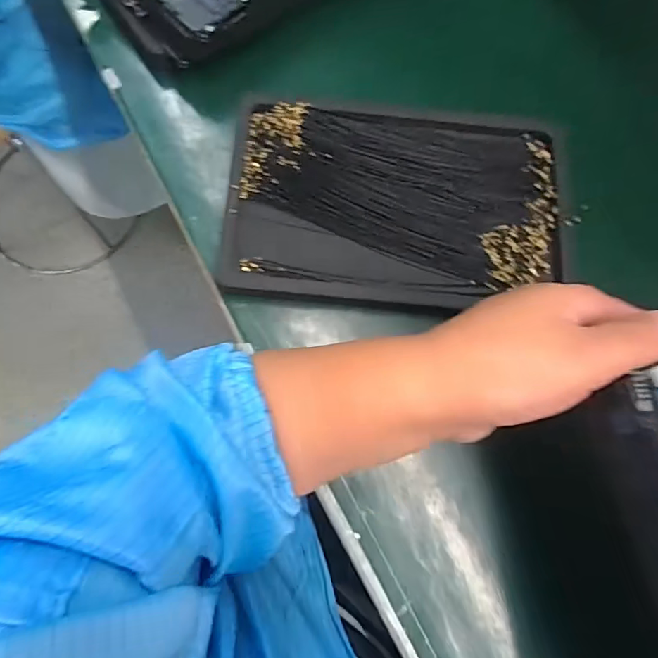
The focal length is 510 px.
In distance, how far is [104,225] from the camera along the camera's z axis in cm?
107.7

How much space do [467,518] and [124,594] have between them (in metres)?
0.249

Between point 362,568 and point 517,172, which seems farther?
point 517,172

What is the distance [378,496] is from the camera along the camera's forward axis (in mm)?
348

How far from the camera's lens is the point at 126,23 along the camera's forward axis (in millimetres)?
376

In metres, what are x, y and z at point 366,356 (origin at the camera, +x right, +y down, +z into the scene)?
(0.016, 0.011, 0.226)

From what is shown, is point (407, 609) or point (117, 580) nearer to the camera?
point (117, 580)

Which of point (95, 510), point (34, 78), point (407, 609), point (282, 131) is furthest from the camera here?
point (34, 78)

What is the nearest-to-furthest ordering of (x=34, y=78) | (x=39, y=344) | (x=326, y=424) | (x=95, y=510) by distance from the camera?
(x=95, y=510), (x=326, y=424), (x=34, y=78), (x=39, y=344)

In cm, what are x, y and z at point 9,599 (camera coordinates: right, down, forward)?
(-9.1, 7.6, 14.4)

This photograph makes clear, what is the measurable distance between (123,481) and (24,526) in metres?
0.033

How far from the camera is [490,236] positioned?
1.220 feet

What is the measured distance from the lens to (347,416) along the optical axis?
223 mm

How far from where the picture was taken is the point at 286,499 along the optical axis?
0.768 ft

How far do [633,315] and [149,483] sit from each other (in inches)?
8.26

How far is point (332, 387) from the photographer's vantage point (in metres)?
0.225

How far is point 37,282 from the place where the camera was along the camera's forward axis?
1161mm

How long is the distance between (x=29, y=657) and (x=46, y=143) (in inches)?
30.97

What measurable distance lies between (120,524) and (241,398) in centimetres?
6.9

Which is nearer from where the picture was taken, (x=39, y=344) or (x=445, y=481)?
(x=445, y=481)

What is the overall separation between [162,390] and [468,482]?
0.235 m

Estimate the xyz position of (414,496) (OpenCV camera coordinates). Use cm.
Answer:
(5.6, 11.0, 35.5)

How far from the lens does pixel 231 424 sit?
216mm
